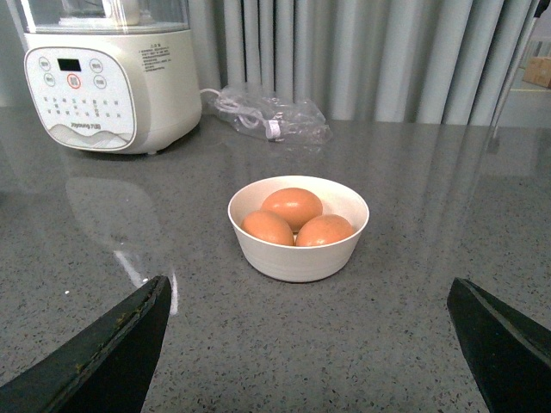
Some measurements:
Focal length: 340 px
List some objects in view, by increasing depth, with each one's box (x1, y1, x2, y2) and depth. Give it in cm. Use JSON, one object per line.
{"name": "white bowl", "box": [228, 176, 369, 282], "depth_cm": 25.5}
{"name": "brown egg", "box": [295, 214, 355, 247], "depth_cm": 26.6}
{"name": "brown egg", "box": [240, 210, 294, 246], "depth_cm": 27.3}
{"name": "brown egg", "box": [261, 188, 323, 232], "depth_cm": 30.6}
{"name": "white kitchen appliance", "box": [17, 0, 201, 154], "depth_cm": 41.9}
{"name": "clear plastic bag", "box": [201, 83, 331, 145], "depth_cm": 62.1}

